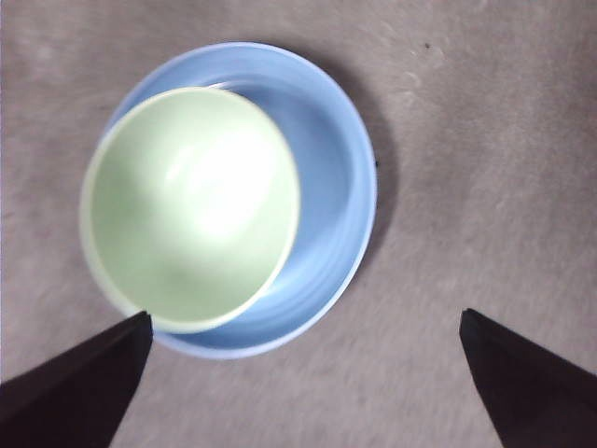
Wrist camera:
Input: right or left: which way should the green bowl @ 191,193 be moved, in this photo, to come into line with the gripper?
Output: right
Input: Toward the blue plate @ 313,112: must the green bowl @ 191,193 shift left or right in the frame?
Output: right
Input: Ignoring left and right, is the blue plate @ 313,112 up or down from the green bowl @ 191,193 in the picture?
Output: up
